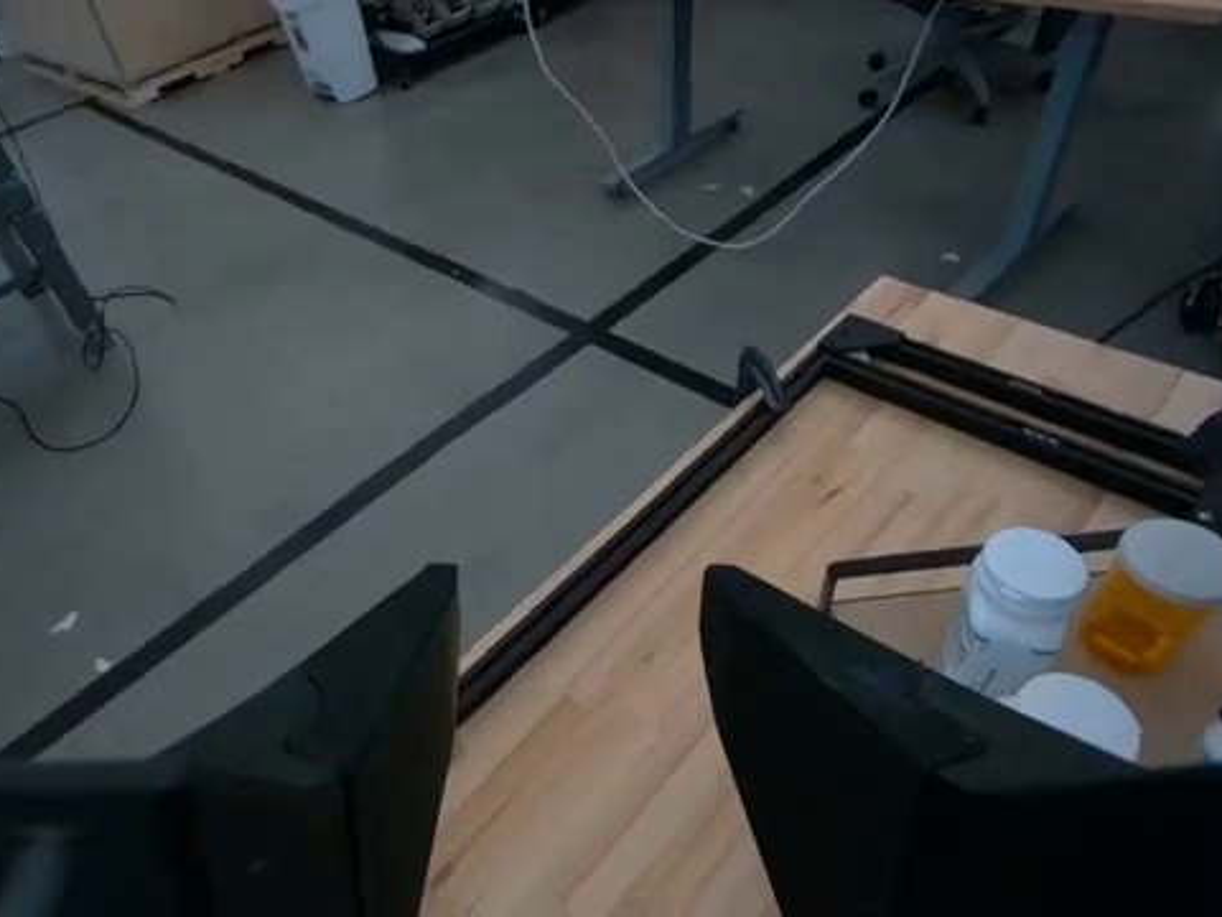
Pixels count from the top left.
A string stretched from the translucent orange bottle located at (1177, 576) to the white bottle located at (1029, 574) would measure 7.2 cm.
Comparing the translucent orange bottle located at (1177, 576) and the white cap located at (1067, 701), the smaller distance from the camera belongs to the white cap.
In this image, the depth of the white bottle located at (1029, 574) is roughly 34.1 cm.
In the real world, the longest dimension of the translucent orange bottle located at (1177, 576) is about 7.4 cm.
